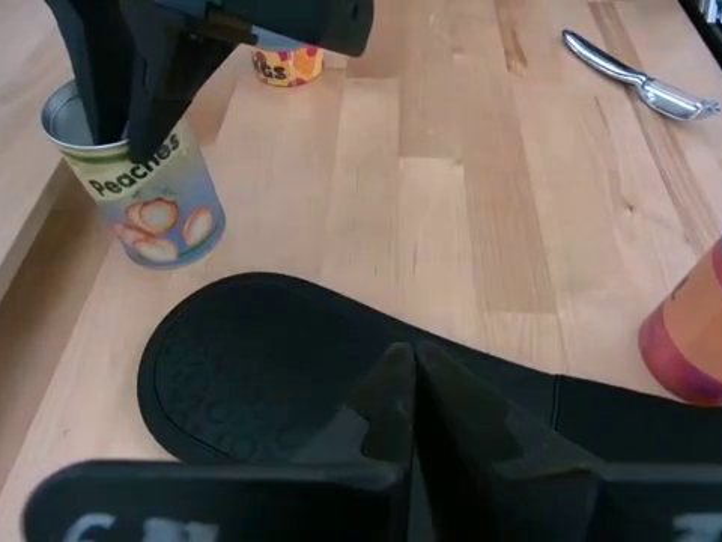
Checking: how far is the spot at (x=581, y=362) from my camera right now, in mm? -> 265
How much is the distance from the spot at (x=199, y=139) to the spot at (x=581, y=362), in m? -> 0.312
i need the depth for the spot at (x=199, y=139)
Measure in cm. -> 38.1
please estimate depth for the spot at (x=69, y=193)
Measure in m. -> 0.348
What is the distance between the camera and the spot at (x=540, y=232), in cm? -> 31.9
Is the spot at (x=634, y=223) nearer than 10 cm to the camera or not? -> no
